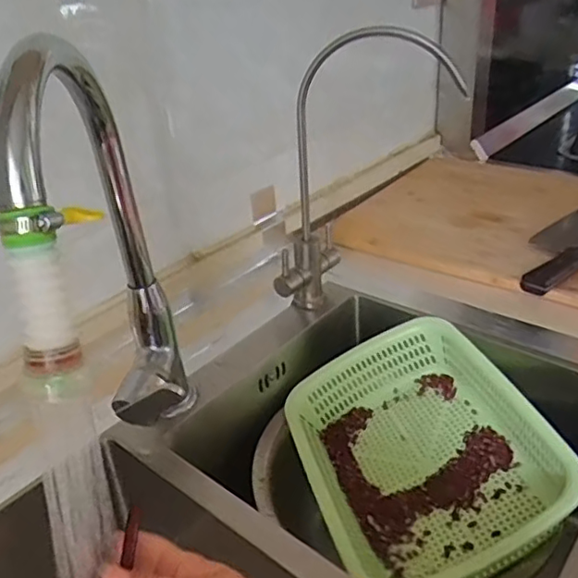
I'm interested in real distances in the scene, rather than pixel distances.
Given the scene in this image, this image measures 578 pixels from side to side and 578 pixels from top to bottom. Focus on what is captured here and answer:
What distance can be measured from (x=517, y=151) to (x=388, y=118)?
0.274m

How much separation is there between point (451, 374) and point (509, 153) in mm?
678

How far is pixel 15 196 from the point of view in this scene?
0.999 feet

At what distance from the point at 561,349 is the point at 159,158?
50.3 centimetres

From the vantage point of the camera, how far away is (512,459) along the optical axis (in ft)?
1.945

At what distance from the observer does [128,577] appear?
34.7cm

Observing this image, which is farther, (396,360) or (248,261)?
(248,261)

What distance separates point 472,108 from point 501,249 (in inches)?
17.09

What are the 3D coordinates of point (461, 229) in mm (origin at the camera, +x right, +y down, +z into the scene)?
(252, -87, 868)

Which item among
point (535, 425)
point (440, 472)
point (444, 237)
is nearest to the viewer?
point (535, 425)

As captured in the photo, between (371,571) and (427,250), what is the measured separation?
0.445m

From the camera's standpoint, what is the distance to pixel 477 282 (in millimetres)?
770

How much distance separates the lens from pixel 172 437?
56.9 centimetres

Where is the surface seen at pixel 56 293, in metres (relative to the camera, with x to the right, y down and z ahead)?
(-0.126, 0.003, 0.319)

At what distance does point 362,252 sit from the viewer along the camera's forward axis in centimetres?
86.7

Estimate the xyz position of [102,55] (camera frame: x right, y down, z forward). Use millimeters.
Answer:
(-191, -239, 595)

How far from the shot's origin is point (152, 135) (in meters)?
0.681

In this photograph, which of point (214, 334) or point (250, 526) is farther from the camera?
point (214, 334)

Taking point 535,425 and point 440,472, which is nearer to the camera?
point 535,425

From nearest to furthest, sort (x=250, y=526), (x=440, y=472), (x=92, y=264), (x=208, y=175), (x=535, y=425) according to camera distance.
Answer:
(x=250, y=526) < (x=535, y=425) < (x=440, y=472) < (x=92, y=264) < (x=208, y=175)

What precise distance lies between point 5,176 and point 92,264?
41.1cm

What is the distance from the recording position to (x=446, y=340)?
2.256ft

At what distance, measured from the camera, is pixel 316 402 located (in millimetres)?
707
